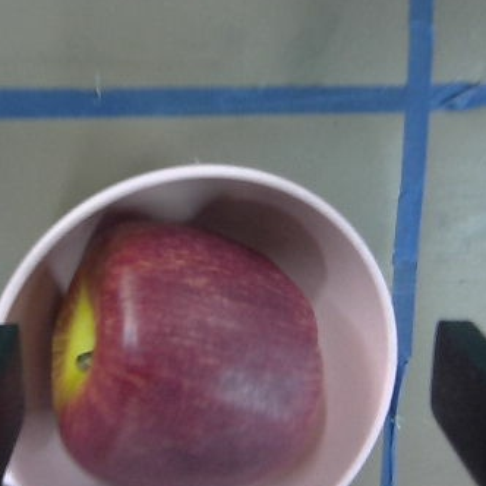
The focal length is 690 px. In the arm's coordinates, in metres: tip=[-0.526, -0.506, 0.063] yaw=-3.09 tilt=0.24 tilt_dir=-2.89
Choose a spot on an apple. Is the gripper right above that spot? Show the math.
Apple: pixel (188, 374)
Going straight down, the gripper lands at: (206, 318)
Offset right in the image: about -0.007 m
Offset up in the image: about -0.013 m
Image right, in the arm's axes = (cos(yaw), sin(yaw)) = (cos(-3.09), sin(-3.09)) = (-0.999, -0.052)
Image up, in the arm's axes = (-sin(yaw), cos(yaw)) = (0.052, -0.999)
Move = offset right * image right + offset up * image up = -0.007 * (-0.999, -0.052) + (-0.013) * (0.052, -0.999) = (0.006, 0.013) m
Goal = tip + move = (-0.526, -0.506) + (0.006, 0.013) = (-0.520, -0.493) m
Length of the move = sqrt(0.006^2 + 0.013^2) = 0.014 m
Lined up (within 0.02 m)? 0.014 < 0.02, so yes
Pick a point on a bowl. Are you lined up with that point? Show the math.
Bowl: pixel (256, 208)
Going straight down, the gripper lands at: (206, 318)
Offset right in the image: about 0.024 m
Offset up in the image: about 0.021 m
Image right, in the arm's axes = (cos(yaw), sin(yaw)) = (cos(-3.09), sin(-3.09)) = (-0.999, -0.052)
Image up, in the arm's axes = (-sin(yaw), cos(yaw)) = (0.052, -0.999)
Move = offset right * image right + offset up * image up = 0.024 * (-0.999, -0.052) + 0.021 * (0.052, -0.999) = (-0.023, -0.022) m
Goal = tip + move = (-0.526, -0.506) + (-0.023, -0.022) = (-0.549, -0.528) m
Length of the move = sqrt((-0.023)^2 + (-0.022)^2) = 0.032 m
Lined up (within 0.02 m)? 0.032 >= 0.02, so no
